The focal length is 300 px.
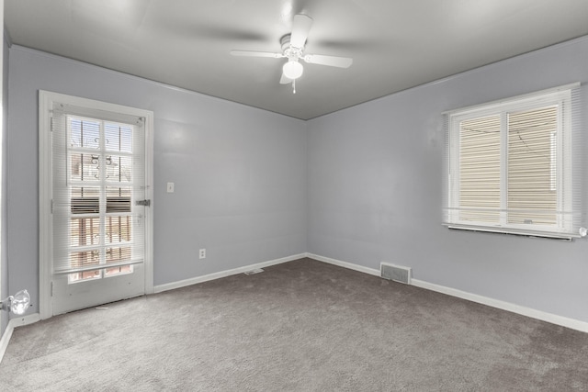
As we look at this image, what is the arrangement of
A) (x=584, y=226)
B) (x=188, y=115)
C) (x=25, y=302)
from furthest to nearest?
(x=188, y=115) → (x=584, y=226) → (x=25, y=302)

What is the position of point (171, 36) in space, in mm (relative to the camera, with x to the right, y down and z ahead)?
(-1020, -1329, 2514)

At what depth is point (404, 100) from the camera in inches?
148

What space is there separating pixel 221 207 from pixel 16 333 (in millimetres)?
2268

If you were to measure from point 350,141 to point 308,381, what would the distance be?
10.7ft

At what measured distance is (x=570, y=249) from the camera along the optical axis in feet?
8.62

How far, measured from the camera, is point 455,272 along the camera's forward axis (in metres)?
3.32

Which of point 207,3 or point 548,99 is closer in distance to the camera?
point 207,3

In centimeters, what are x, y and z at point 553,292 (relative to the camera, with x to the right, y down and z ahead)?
(232, 86, 270)

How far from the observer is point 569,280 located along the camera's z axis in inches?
103

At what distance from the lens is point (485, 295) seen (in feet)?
10.1

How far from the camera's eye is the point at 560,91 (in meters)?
2.63

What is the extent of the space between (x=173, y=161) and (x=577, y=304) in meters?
4.20

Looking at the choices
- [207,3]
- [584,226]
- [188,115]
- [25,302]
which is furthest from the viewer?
[188,115]

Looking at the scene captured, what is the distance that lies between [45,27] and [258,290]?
3098mm

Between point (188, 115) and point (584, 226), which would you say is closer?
point (584, 226)

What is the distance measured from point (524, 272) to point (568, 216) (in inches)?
24.7

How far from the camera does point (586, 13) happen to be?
222 cm

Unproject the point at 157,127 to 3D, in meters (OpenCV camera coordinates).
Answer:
(-1.56, -0.79, 3.46)

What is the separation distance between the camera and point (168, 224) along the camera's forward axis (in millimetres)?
3553

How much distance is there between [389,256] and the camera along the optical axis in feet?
12.9

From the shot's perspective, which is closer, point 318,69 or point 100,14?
point 100,14

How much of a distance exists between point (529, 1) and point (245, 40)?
2.10m
